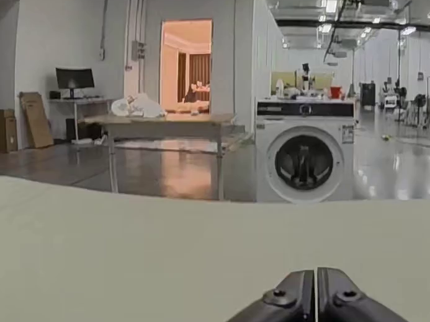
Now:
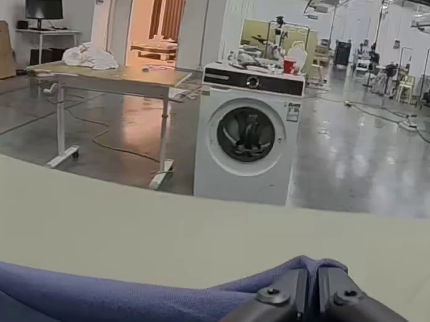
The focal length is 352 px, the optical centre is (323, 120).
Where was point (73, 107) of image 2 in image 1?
[119, 164]
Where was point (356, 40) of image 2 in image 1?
[379, 79]
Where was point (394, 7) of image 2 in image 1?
[411, 40]
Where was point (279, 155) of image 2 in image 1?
[339, 178]
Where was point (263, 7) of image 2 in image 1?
[285, 60]
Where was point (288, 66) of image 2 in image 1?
[335, 92]
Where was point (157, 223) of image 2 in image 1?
[253, 224]
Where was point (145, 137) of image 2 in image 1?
[195, 187]
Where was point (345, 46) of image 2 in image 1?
[369, 87]
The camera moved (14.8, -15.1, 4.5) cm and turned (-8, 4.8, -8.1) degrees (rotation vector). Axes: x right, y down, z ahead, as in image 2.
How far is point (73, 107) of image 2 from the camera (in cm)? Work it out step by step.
Same point in image 1: (119, 164)
Lens distortion: too large to triangulate
Depth: about 345.8 cm
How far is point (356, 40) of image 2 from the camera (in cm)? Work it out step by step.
Same point in image 1: (379, 79)
Lens distortion: small
Without the rotation = (379, 79) rotated by (8, -4.8, 8.1) degrees = (359, 35)
Parallax in y = 35 - 40 = -5 px, too small to triangulate
Depth: about 815.9 cm
